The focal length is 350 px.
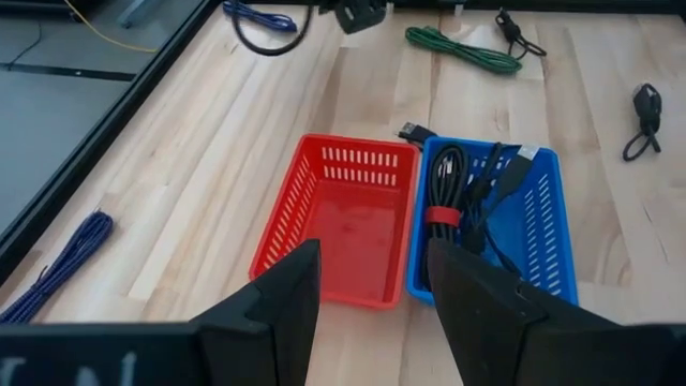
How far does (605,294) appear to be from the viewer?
287 millimetres

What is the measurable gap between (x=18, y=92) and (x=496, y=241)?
2742 millimetres

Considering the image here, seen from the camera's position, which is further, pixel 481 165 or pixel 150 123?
pixel 150 123

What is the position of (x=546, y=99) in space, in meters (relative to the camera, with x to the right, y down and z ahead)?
(0.244, -0.118, 0.420)

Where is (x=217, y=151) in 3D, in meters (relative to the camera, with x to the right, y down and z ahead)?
(-0.154, -0.053, 0.414)

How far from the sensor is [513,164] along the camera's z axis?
27.1 cm

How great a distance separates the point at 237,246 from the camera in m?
0.340

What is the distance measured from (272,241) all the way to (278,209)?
27 mm

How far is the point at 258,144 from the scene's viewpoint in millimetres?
415

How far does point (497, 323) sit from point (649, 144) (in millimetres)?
423

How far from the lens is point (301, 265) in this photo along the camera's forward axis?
3.31 inches

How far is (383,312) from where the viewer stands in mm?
293

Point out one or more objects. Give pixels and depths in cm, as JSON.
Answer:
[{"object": "blue basket", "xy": [546, 229], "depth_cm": 28.5}]

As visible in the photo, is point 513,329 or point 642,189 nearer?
point 513,329

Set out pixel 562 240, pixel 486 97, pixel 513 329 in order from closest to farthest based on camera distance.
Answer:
pixel 513 329
pixel 562 240
pixel 486 97

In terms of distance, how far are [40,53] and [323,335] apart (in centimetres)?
297.1

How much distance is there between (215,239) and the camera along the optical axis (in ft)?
1.136

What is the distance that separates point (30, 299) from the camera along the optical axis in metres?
0.315
